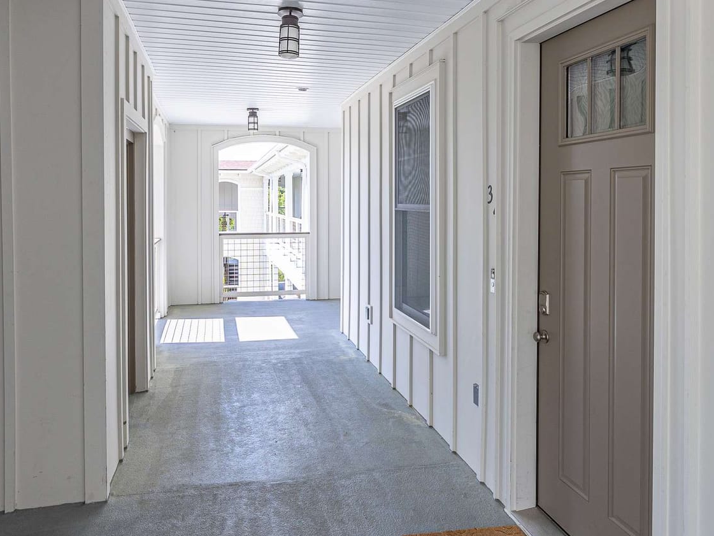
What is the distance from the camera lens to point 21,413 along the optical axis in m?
2.86

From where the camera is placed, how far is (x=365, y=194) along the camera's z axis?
5.37m

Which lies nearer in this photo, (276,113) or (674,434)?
(674,434)

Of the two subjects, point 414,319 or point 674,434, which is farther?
point 414,319

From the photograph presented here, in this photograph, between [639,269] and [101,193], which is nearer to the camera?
[639,269]

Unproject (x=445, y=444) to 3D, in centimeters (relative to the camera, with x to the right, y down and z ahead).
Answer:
(52, 103, 376)

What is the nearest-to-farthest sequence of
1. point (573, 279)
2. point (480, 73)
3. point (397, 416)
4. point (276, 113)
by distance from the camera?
point (573, 279) < point (480, 73) < point (397, 416) < point (276, 113)

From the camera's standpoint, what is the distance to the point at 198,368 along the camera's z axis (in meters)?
5.22

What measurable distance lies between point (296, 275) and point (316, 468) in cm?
614

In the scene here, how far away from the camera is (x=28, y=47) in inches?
105

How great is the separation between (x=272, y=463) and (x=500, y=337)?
4.76 feet

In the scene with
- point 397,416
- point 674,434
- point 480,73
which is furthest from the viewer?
point 397,416

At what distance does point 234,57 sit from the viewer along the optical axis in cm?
434

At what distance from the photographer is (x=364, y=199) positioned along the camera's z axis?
17.8ft

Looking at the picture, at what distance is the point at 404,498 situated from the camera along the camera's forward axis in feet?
10.3

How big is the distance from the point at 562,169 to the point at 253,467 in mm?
2227

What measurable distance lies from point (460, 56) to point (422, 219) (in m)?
1.14

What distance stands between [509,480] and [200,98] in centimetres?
469

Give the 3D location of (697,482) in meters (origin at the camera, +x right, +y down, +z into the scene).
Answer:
(0.97, 0.61, 1.87)

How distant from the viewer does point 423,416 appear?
415 centimetres

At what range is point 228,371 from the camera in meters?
5.13

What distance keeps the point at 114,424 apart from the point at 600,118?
2.80 meters

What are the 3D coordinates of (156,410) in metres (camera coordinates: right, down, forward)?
(-1.39, 0.97, 4.23)
